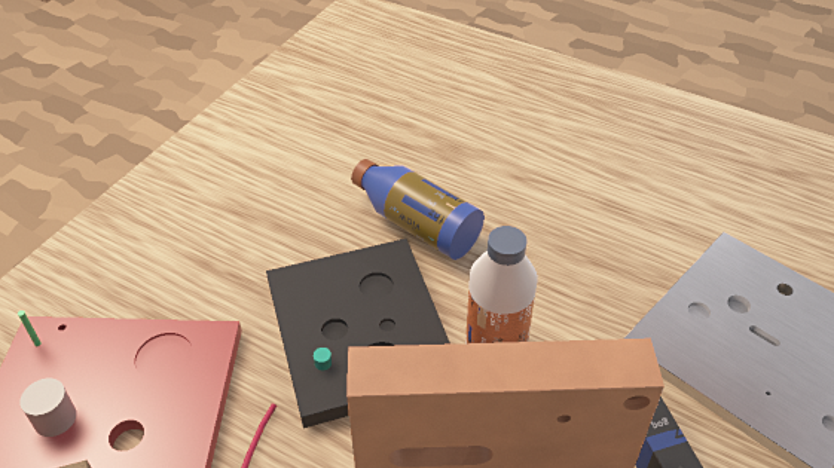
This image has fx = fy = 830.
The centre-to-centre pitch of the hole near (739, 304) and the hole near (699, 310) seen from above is 3.9 cm.
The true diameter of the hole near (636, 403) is 1.7 cm.
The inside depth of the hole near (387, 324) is 0.4 cm.
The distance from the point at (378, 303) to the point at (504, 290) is 15.0 cm.
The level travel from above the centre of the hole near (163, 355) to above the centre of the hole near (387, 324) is 19.5 cm.
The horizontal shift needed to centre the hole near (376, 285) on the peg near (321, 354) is 9.5 cm.
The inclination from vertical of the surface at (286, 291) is 90 deg.
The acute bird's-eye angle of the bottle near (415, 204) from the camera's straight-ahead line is 50 deg.
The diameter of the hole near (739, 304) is 2.1 cm.
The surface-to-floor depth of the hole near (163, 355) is 0.3 cm.
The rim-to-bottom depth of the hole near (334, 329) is 0.5 cm.
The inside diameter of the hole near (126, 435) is 2.8 cm.
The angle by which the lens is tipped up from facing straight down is 43 deg.
